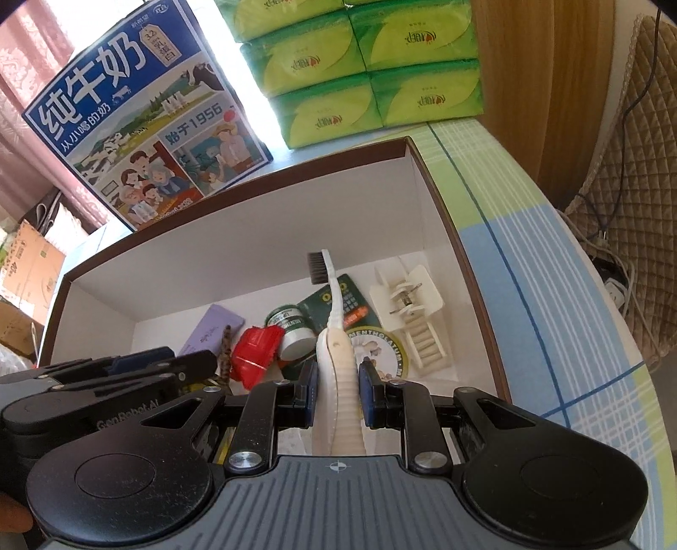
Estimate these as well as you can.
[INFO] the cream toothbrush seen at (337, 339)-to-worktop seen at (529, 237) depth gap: 100 mm
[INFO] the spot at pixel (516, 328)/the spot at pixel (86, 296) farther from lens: the spot at pixel (86, 296)
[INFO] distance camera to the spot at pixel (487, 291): 231 mm
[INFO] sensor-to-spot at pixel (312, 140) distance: 377 mm
